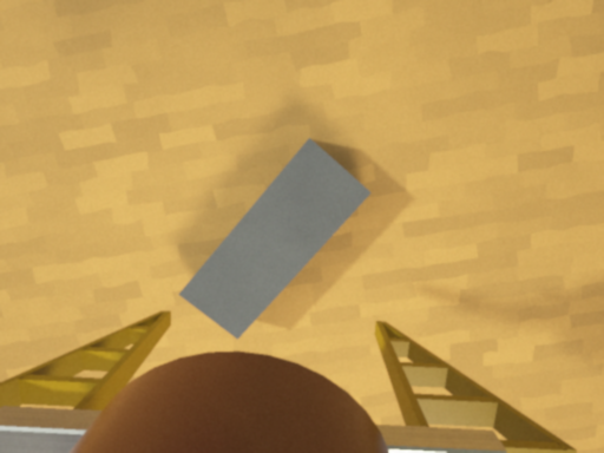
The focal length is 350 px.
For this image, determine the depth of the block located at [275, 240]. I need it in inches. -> 7.9 inches
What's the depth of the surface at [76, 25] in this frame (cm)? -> 20.3 centimetres
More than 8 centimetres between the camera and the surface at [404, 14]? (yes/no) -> yes
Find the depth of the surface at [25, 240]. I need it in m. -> 0.233 metres
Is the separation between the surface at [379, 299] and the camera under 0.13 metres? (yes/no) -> no
